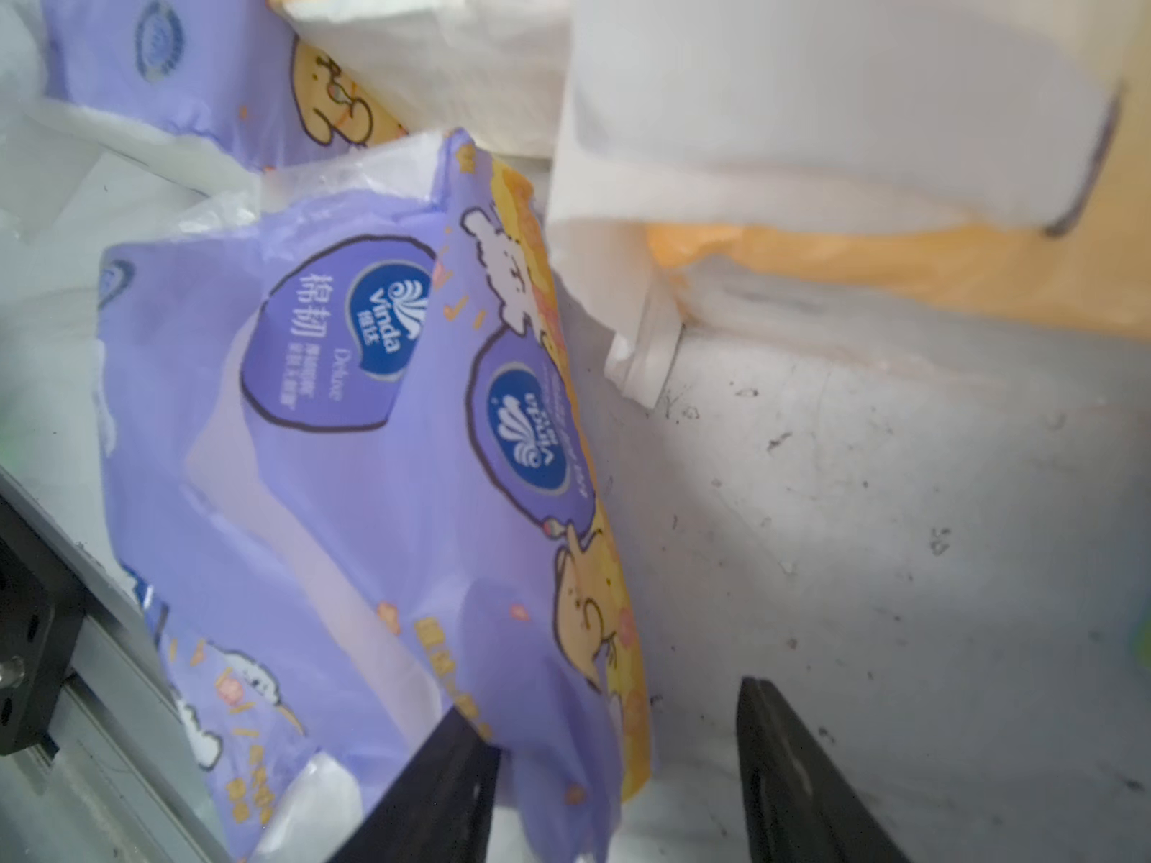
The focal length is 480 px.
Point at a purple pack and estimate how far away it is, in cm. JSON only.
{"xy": [366, 486], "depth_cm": 7.8}
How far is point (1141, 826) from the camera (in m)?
0.08
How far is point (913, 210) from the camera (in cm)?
5.5
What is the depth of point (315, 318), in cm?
8.8
